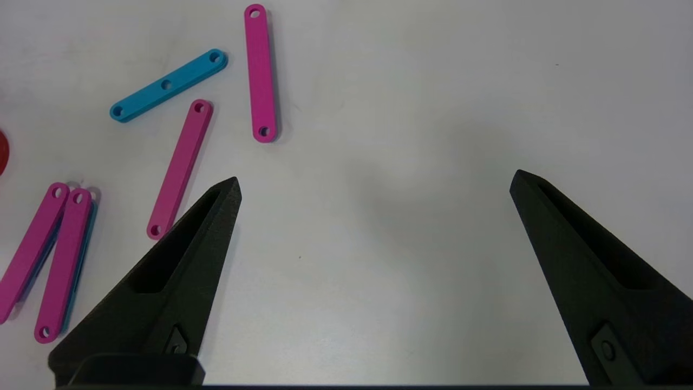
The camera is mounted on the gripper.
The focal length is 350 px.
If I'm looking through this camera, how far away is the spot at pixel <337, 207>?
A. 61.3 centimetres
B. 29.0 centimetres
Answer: B. 29.0 centimetres
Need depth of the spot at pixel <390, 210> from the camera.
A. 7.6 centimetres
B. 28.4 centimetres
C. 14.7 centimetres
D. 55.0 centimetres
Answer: B. 28.4 centimetres
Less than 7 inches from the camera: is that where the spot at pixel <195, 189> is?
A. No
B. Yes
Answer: A. No
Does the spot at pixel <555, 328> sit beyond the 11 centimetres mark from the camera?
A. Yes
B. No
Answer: A. Yes
